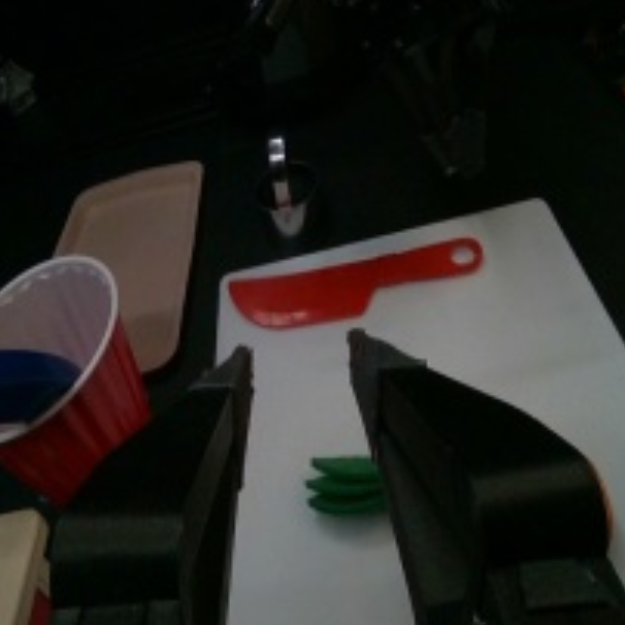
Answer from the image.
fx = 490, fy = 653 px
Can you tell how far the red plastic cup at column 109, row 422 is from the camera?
Approximately 30.2 cm.
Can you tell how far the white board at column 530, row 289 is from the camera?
Approximately 38.9 cm.
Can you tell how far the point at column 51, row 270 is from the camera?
Approximately 35.1 cm.
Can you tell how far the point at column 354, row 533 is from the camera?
Approximately 31.3 cm.
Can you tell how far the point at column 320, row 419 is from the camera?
Approximately 36.2 cm.
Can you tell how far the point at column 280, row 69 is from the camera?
Approximately 60.7 cm.
